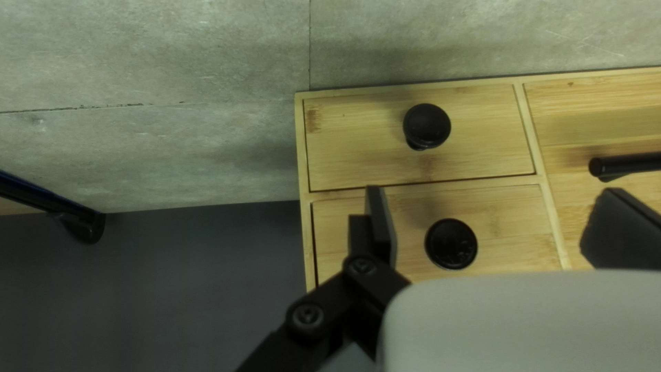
Operator: How much jaw opening does the round black knob at (428,125) require? Answer in centimeters. Digits only.
Robot: 3.1
Operator: Can you tell how far the long black handle at (609,167) is from the camera? Answer in centimeters. Digits only.
Robot: 22.5
